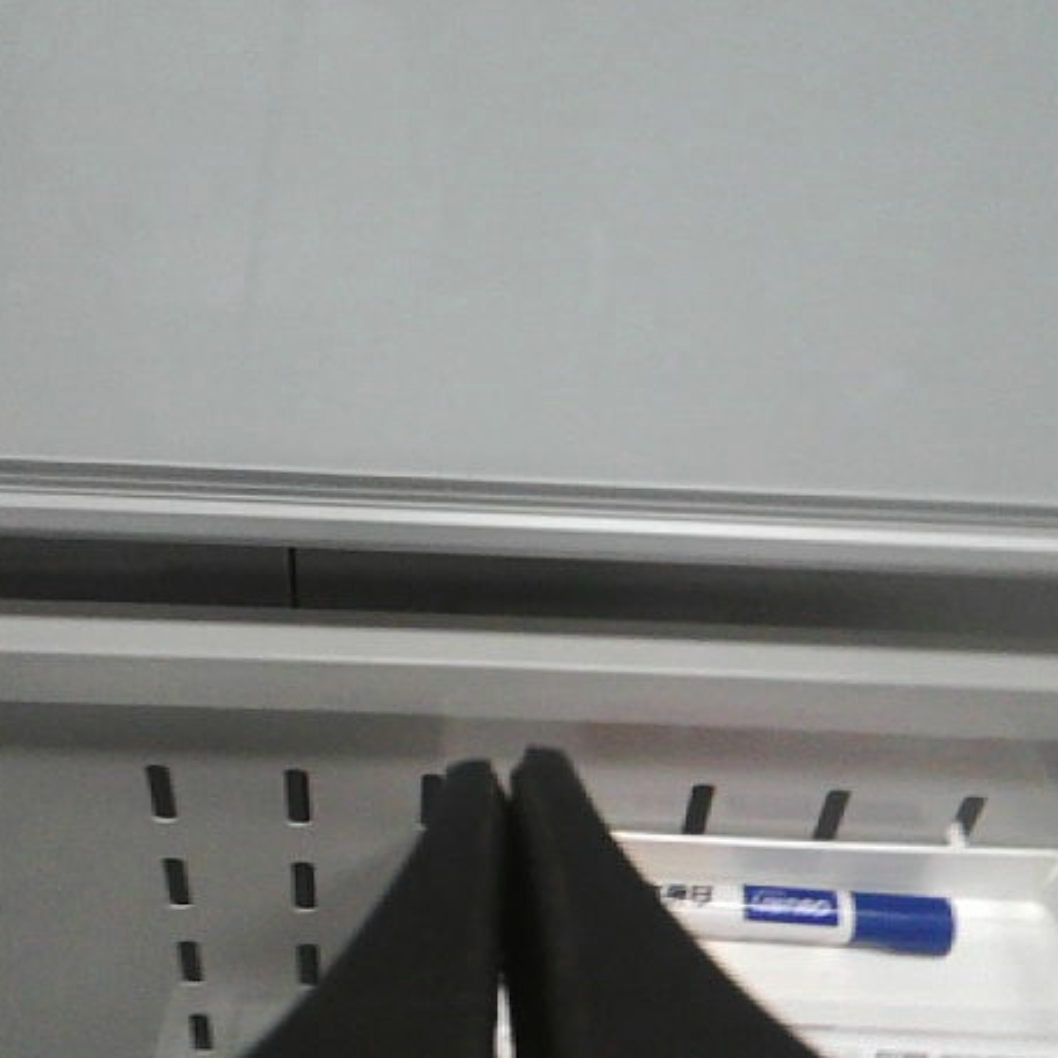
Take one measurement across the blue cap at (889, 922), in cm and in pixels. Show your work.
Real span ≈ 3.2 cm
Opposite edges: (854, 920), (954, 927)
Span in the image = √((954 - 854)² + (927 - 920)²) = 100 px
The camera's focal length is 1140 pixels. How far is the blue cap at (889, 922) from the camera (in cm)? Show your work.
Depth = focal length × real span / span in the image = 1140 × 3.2 / 100 = 36.5 cm
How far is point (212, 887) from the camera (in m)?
0.38
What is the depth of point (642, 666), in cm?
30.6
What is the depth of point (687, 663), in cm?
30.8
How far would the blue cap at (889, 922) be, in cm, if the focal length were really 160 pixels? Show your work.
Depth = focal length × real span / span in the image = 160 × 3.2 / 100 = 5.1 cm
